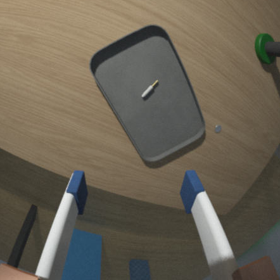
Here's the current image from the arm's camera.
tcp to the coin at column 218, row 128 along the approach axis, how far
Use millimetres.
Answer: 293 millimetres
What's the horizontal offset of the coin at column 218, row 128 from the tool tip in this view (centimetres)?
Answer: right: 24.6 centimetres
